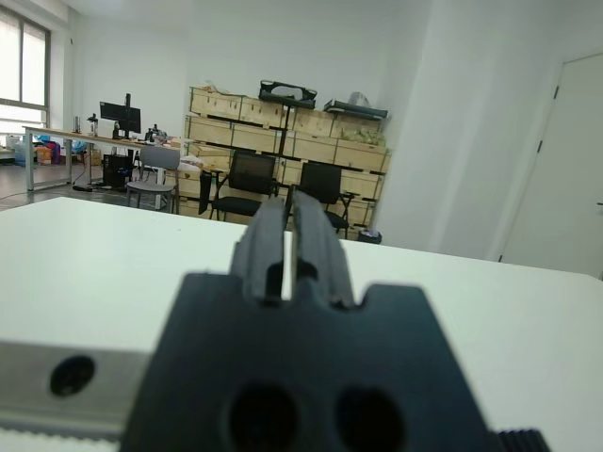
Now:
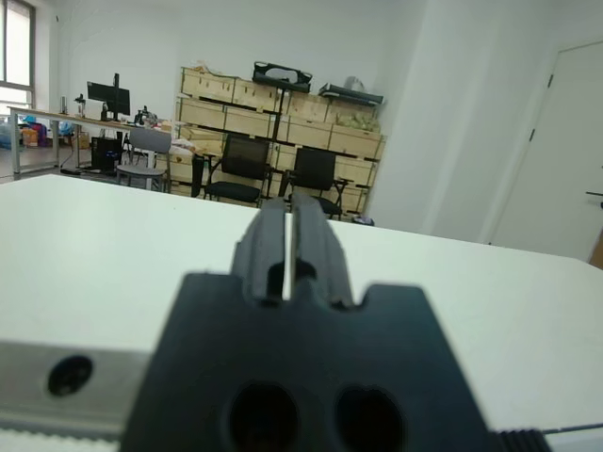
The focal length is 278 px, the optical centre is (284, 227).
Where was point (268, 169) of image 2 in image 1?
[274, 183]
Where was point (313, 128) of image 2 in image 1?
[318, 143]
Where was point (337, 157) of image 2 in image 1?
[343, 171]
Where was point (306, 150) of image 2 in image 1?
[312, 164]
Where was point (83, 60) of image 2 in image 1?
[96, 81]
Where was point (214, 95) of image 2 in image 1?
[221, 113]
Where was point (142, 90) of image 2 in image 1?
[153, 109]
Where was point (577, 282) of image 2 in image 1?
[587, 301]
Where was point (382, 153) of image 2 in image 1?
[387, 167]
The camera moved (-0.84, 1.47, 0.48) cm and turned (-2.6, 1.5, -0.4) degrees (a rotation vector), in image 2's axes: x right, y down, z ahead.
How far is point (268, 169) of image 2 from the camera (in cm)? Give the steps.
Same point in image 1: (274, 183)
Lens distortion: small
With the camera's turn undone = (274, 183) rotated by (2.6, -1.5, 0.4) degrees = (267, 170)
Disparity in x = 267 - 268 = -1 px, too small to triangulate
Estimated depth ≈ 266.9 cm
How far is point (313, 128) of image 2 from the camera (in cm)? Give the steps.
Same point in image 1: (318, 143)
Lens distortion: small
With the camera's turn undone = (318, 143) rotated by (2.6, -1.5, 0.4) degrees = (312, 130)
Disparity in y = 130 - 128 = 2 px, too small to triangulate
Estimated depth ≈ 273.9 cm
